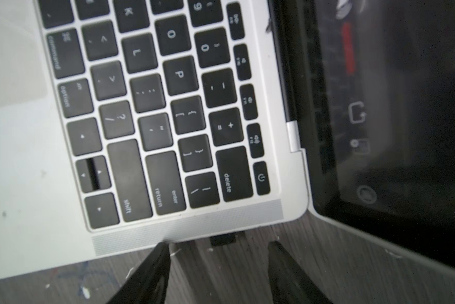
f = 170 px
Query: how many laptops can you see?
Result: just one
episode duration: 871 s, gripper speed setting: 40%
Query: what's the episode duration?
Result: the episode duration is 871 s.
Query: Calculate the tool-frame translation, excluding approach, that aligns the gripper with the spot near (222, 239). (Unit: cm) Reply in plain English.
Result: The end effector points straight at the spot near (222, 239) after shifting 0.0 centimeters to the left and 0.2 centimeters up.
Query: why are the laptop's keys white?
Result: they aren't white, the keys are black.
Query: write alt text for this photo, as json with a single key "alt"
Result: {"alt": "an open silver laptop with black keys on a dark wood-grain surface, with two dark gripper fingers at the bottom edge"}
